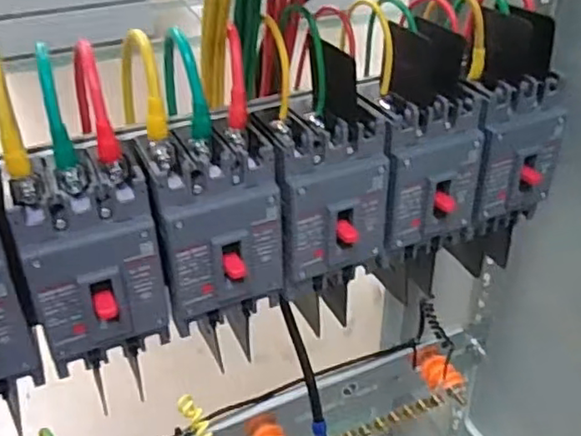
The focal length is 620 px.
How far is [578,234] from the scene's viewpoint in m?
0.60

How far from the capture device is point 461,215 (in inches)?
18.85

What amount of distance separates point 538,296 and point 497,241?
0.542 feet

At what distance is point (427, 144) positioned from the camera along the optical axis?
1.423 feet

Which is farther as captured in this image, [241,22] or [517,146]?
[517,146]

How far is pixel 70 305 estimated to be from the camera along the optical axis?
0.36 meters

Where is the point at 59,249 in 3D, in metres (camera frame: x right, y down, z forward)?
(-0.129, 0.017, 0.344)

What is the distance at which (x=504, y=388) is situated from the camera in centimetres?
72.9

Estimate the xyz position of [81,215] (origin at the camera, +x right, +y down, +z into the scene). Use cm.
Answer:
(-11.9, -0.1, 35.2)

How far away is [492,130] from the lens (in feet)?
1.46

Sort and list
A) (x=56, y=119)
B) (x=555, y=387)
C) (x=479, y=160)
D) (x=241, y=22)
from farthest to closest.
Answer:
(x=555, y=387)
(x=479, y=160)
(x=241, y=22)
(x=56, y=119)

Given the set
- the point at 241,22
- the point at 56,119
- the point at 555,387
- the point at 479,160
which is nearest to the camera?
the point at 56,119

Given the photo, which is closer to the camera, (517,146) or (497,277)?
(517,146)

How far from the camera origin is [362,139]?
0.41 meters

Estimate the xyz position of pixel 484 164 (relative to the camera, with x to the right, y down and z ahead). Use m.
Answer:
(0.143, -0.040, 0.457)

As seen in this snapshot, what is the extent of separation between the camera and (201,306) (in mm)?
411

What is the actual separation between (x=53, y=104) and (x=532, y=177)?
0.34m

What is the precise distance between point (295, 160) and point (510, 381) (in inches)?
18.31

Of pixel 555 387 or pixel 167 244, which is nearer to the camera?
pixel 167 244

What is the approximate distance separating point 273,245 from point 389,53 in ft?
0.51

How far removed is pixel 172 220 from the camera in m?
0.36

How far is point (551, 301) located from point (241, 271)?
1.338 ft

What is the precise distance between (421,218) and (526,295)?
284 millimetres
